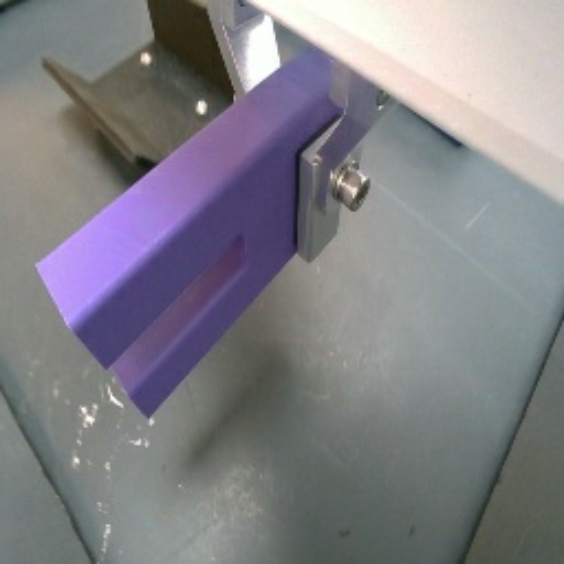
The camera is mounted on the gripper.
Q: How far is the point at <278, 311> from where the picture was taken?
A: Around 218 mm
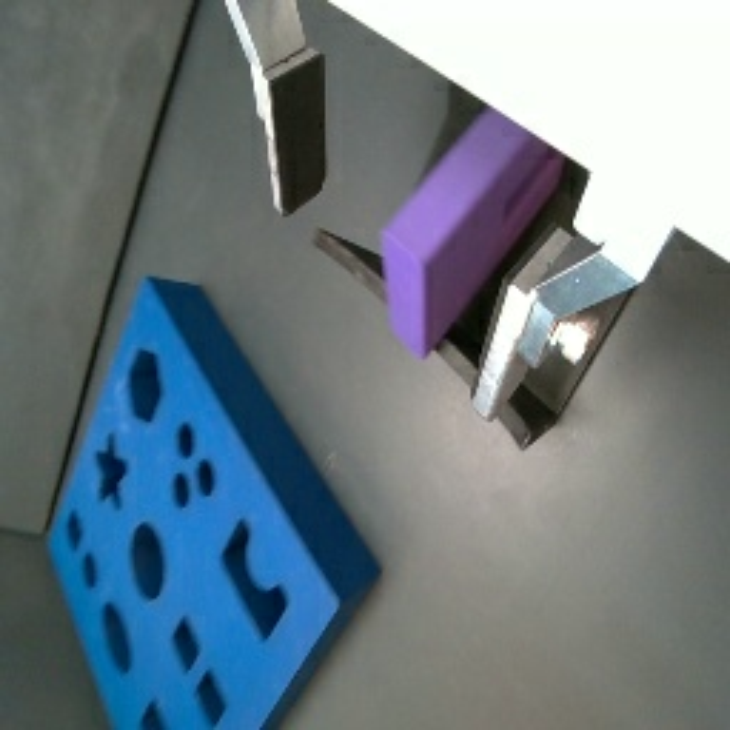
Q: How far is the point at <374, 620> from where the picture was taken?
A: Around 284 mm
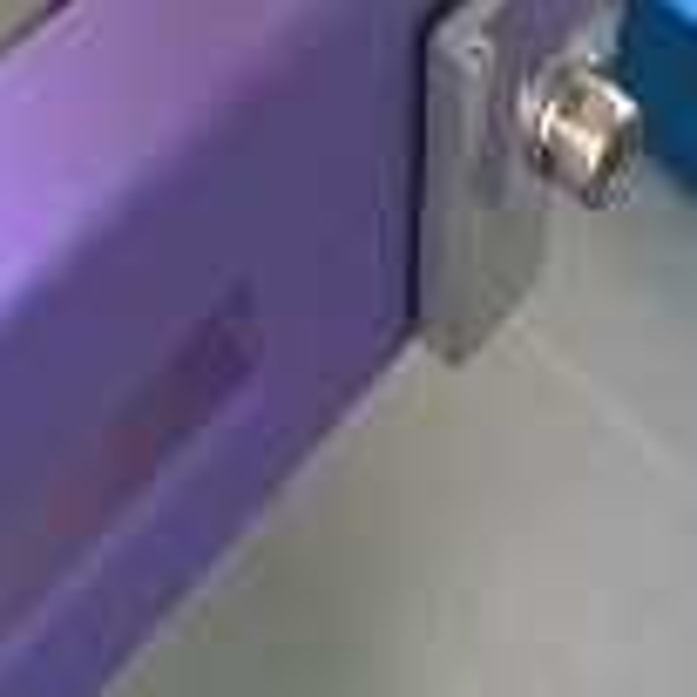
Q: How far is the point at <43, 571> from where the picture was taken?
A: Around 109 mm
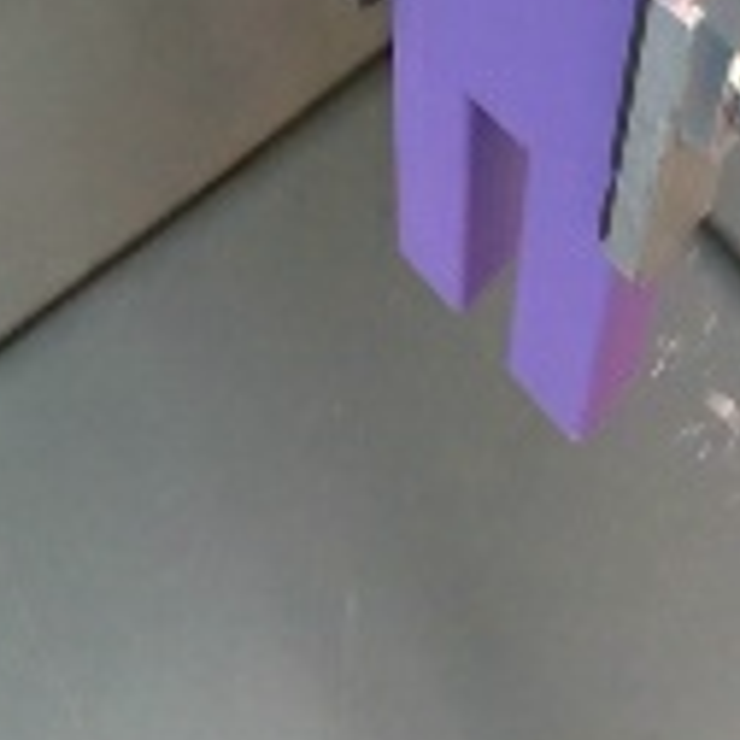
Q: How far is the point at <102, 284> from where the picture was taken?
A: Around 342 mm
